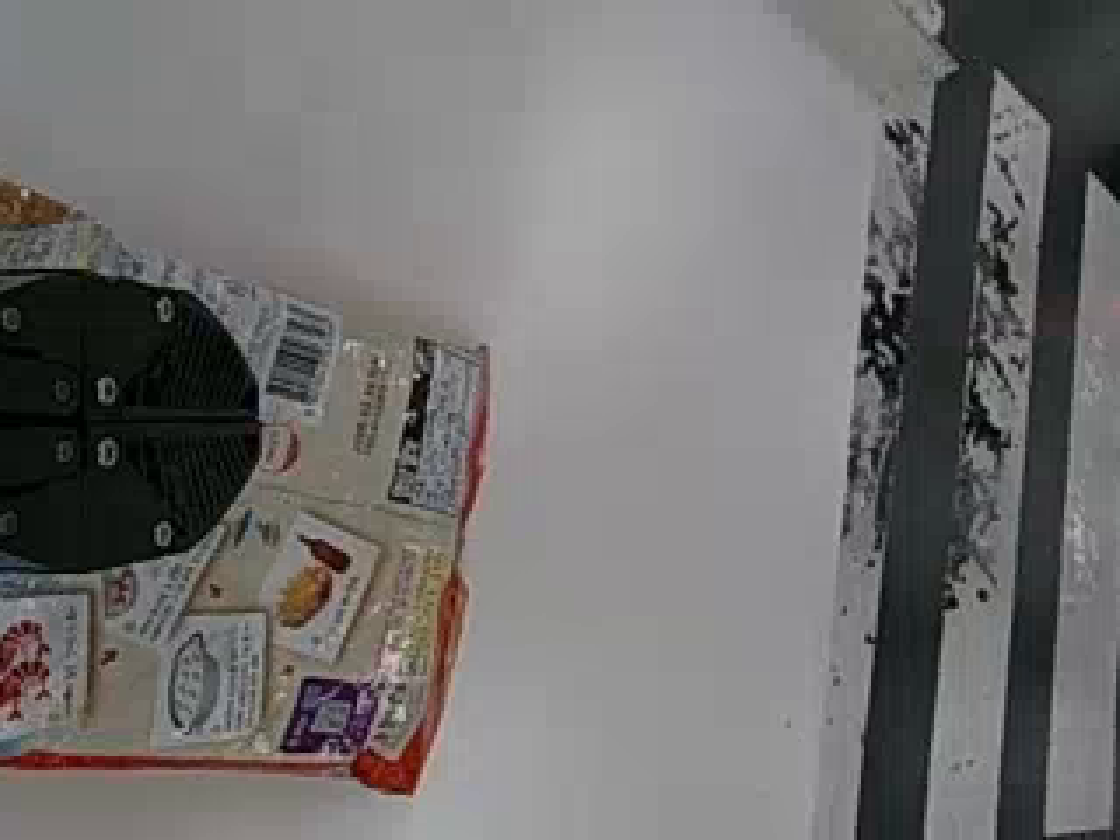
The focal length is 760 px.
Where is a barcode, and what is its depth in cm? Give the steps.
Location: (299, 365)
Opposite edges: (291, 401), (314, 313)
Apparent size = √((314 - 291)² + (401 - 313)²) = 91 px
Physical size ≈ 3.0 cm
Distance from the camera = focal length · physical size / apparent size = 760 · 3.0 / 91 = 25.1 cm
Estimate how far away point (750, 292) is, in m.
0.43
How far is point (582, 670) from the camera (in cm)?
35.5
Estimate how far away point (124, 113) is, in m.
0.25
